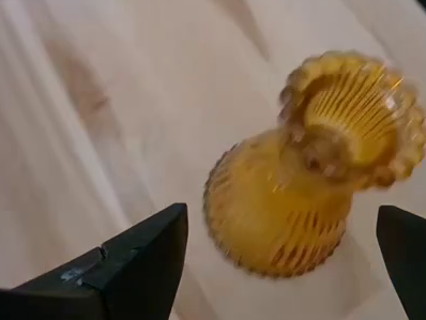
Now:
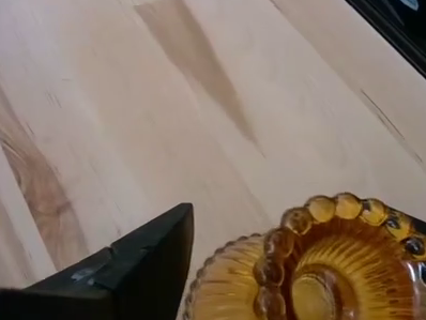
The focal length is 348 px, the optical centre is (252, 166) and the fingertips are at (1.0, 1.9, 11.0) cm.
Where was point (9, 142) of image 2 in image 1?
[51, 47]
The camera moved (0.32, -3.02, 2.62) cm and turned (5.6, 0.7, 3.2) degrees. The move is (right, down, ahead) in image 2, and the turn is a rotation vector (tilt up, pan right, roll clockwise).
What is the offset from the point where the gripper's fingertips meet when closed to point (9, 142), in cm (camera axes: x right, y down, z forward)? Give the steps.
Match in image 1: (51, 47)
Lens distortion: small
Corrected for the turn = (51, 47) rotated by (-5.6, -0.7, -3.2) degrees = (45, 94)
Disparity in y = 94 - 142 = -48 px
Pixels from centre = 94 - 166 = -72 px
Depth = (focal length × move down - pixels from centre × move ahead) / disparity = (348 × (-3.02) - (-72) × 2.62) / (-48) = (-1050.96 - (-188.64)) / (-48) = -862.32 / (-48) = 18.0 cm
Right of the camera ≈ -12.8 cm
Down from the camera ≈ -1.2 cm
Offset = (right, down, depth) - fingertips = (-12.8, -1.2, 18.0) - (1.0, 1.9, 11.0) = (-13.8, -3.1, 7.0) cm
Would closing now pinch that exact spot? no
